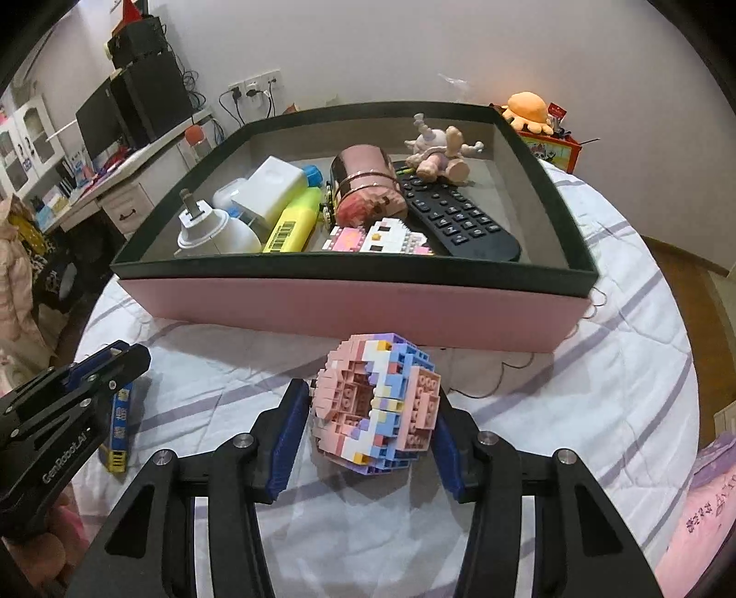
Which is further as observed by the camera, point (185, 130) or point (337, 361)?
point (185, 130)

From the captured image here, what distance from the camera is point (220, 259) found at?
114mm

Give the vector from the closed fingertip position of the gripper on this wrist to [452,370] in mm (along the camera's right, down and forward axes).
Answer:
(42, -10, 2)

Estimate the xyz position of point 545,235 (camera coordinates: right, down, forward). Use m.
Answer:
(0.102, -0.045, 0.130)

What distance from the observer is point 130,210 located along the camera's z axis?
2.382 feet

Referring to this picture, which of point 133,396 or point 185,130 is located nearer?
point 133,396

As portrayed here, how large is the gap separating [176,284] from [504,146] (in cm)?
26.9

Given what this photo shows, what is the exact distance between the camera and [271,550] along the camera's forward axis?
90mm

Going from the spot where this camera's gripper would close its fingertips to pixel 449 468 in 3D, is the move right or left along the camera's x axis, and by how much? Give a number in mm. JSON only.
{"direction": "right", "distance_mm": 25}

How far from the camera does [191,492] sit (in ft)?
0.196

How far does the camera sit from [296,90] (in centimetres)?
83.1

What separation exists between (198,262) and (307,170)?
0.148 meters

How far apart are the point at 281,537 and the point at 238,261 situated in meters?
0.125

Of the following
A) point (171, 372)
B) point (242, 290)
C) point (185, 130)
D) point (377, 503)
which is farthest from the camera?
point (185, 130)

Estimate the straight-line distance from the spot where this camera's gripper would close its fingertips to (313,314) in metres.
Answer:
0.045

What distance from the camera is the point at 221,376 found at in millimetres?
146

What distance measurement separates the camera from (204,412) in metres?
0.134

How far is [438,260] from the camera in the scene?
0.312ft

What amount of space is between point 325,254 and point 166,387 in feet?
0.447

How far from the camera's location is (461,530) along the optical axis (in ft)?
0.288

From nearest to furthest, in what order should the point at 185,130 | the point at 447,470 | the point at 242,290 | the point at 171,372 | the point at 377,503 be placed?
1. the point at 447,470
2. the point at 377,503
3. the point at 242,290
4. the point at 171,372
5. the point at 185,130

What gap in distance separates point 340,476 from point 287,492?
0.026 metres

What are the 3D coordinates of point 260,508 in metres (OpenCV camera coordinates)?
(-0.048, 0.089, 0.103)

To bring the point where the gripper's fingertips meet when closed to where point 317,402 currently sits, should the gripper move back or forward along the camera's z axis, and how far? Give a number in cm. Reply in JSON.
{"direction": "back", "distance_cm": 2.2}

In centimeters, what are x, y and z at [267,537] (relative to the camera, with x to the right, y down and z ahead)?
(-4.3, 10.0, 9.4)

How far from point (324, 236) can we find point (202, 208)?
8.6 centimetres

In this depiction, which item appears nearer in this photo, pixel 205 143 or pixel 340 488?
pixel 340 488
